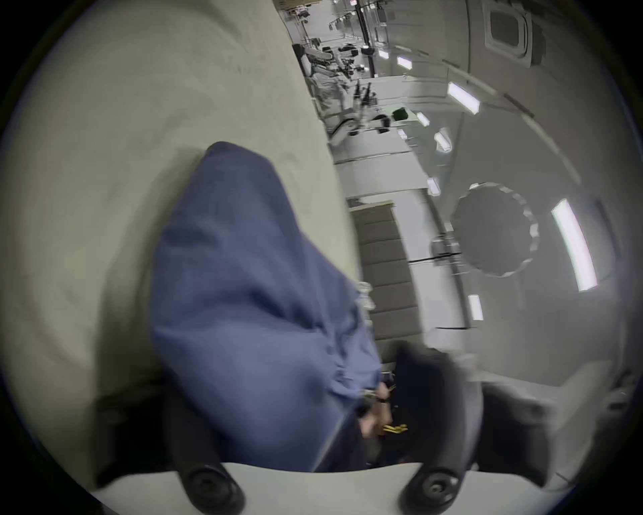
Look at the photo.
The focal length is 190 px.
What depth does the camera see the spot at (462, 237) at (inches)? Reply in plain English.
From the lens, the spot at (462, 237) is about 53.0 in away.
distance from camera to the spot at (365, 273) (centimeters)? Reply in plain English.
The z-distance from the camera to the spot at (365, 273) is 120.0 cm.
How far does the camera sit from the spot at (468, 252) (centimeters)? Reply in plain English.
The depth of the spot at (468, 252) is 131.2 cm.
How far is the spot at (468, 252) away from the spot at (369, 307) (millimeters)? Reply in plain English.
The direct distance between the spot at (468, 252) and the spot at (369, 307) works out to 1058 mm.
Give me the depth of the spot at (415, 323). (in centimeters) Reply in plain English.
The range from the camera to the spot at (415, 323) is 98.8 cm.
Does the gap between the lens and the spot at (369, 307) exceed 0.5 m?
yep
